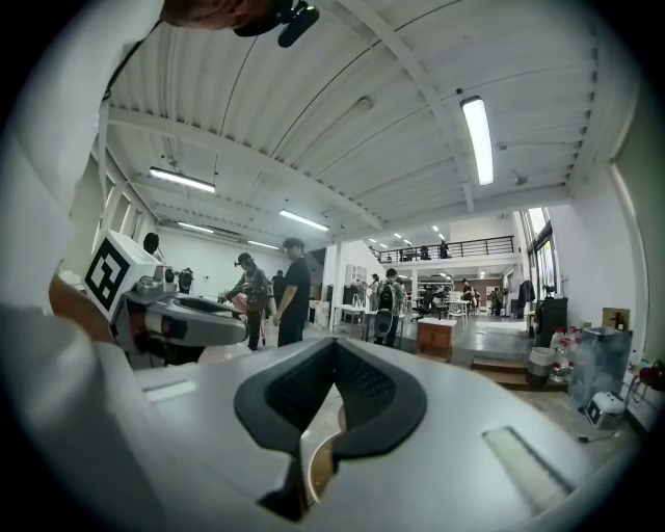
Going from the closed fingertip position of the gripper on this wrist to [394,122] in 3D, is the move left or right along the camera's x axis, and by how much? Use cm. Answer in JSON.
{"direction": "right", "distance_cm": 60.7}

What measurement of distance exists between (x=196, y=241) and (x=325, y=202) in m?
5.109

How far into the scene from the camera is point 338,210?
338.8cm

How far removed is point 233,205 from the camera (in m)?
3.270

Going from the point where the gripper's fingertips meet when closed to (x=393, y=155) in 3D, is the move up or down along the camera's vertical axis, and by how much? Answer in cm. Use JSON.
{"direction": "up", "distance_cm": 141.5}

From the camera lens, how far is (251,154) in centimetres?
173.5

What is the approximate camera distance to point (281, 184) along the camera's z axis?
2548mm

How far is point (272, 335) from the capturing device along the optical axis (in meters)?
3.359

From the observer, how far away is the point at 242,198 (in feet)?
10.185

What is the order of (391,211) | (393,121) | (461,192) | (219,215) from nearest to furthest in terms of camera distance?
(393,121) → (461,192) → (391,211) → (219,215)

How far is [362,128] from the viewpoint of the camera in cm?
137.7

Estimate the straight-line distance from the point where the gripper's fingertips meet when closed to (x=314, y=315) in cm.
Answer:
481.0

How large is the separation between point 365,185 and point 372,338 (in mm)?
3238

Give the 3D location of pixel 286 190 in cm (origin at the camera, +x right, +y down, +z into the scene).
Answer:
(-94.0, -135.5, 274.2)

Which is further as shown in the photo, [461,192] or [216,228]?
[216,228]

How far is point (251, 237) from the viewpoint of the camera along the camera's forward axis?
5.223 meters

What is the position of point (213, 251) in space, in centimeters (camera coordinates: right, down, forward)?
(-453.2, -38.2, 494.2)

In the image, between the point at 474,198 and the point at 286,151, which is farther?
the point at 474,198

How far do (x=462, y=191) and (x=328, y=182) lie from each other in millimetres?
2284

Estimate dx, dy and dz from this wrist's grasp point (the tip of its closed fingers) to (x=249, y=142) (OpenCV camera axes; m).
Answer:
(-1.128, -1.629, 1.512)

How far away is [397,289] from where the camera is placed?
2.672m

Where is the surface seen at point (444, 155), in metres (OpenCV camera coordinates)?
(1.364, -1.351, 1.518)

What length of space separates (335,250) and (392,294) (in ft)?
10.094

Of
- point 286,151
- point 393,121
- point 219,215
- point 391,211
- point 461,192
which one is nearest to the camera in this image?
point 393,121

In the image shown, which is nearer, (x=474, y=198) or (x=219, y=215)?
(x=474, y=198)

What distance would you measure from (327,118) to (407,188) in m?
1.672

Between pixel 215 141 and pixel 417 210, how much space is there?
362.9 cm
